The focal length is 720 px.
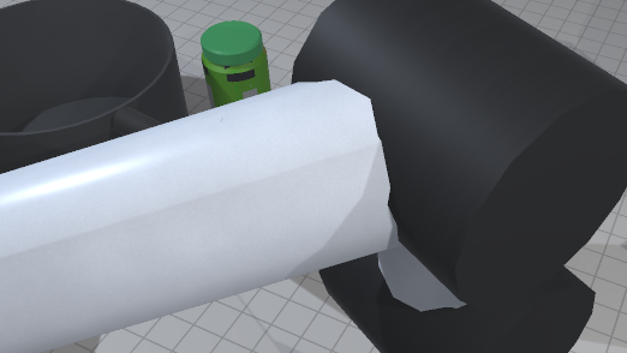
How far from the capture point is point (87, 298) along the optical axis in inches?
9.81

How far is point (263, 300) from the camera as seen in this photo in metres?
0.57

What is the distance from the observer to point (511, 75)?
0.697ft

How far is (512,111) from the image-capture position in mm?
205

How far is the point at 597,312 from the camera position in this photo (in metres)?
0.54

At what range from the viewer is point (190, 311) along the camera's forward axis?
0.57 meters

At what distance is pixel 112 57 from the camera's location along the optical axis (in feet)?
2.41

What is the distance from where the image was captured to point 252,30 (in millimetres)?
676

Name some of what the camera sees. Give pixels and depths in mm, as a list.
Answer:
- jar [234,63]: 658 mm

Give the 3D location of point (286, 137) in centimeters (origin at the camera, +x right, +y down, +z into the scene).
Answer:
(-0.9, -1.3, 23.9)
